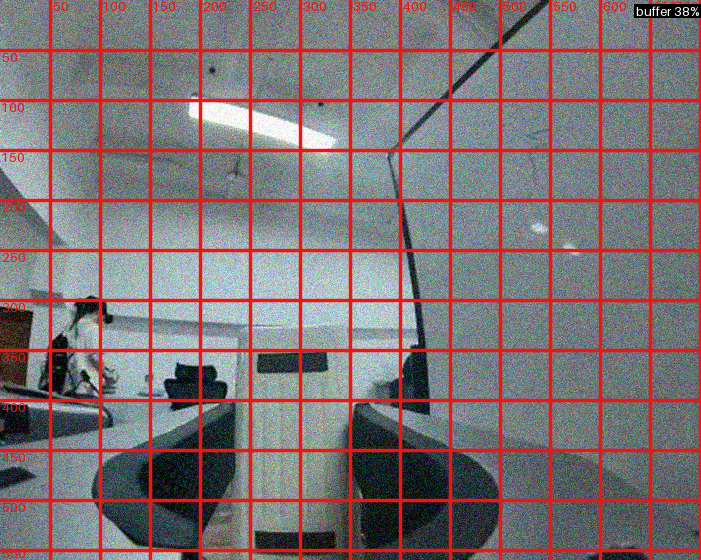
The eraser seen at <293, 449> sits 0.08 metres from the camera.
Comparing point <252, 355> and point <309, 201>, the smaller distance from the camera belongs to point <252, 355>.
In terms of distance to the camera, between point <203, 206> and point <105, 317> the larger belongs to point <203, 206>.
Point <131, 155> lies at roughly 1.81 metres from the camera.
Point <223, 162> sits 2.41 metres from the camera.
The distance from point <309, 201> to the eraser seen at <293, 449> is 3.30 metres.
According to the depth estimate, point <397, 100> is 2.21 metres from the camera.
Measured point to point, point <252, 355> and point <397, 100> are 2.87 metres apart.
